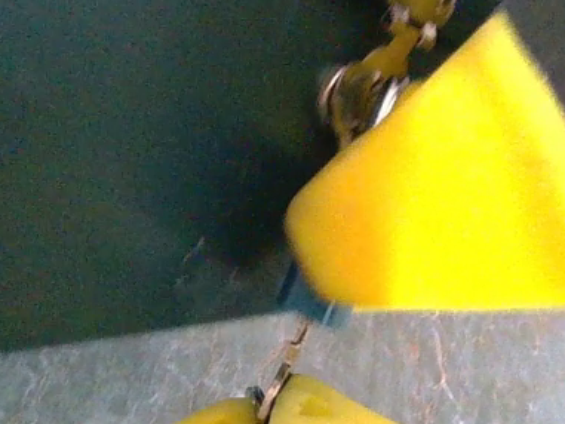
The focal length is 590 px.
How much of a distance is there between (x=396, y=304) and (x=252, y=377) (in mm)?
153

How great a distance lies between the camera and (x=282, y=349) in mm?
233

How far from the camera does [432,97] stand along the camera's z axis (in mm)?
65

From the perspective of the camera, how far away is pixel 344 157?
0.075m

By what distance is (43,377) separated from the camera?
0.521 ft

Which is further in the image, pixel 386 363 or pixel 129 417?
pixel 386 363

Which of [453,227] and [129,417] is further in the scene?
[129,417]

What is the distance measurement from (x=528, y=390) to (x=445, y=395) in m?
0.107

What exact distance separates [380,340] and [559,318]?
0.897 ft

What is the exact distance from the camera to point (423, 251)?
0.226 ft

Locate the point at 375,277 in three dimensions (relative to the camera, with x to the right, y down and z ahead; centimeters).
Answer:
(1.2, 0.8, 7.4)

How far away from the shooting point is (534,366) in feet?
1.340

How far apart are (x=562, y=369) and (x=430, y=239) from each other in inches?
17.15

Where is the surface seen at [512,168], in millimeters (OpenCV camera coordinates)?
(24, -5, 61)

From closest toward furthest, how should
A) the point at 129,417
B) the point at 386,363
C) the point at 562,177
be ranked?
the point at 562,177 < the point at 129,417 < the point at 386,363

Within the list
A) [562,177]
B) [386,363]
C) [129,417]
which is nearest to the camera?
[562,177]

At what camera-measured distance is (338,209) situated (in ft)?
0.247

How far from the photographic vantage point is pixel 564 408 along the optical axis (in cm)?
41.2

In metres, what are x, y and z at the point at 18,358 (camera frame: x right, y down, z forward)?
(-0.072, 0.040, 0.156)

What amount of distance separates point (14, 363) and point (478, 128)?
0.140 metres

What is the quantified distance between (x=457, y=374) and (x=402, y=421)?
71 millimetres

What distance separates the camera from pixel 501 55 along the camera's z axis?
61 millimetres
